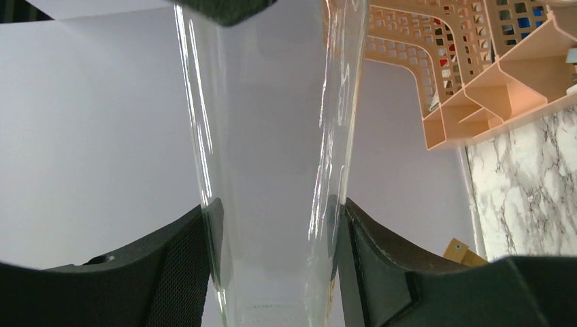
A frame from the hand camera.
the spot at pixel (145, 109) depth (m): 0.684
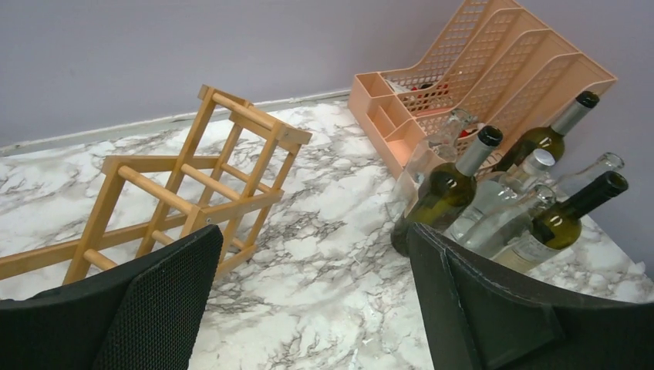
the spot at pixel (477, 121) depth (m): 0.841
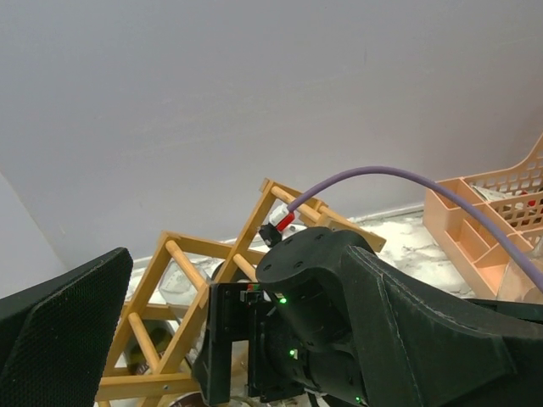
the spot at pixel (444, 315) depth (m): 0.080
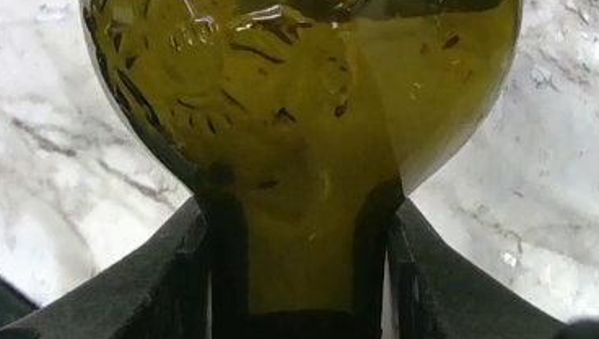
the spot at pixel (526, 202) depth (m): 0.272
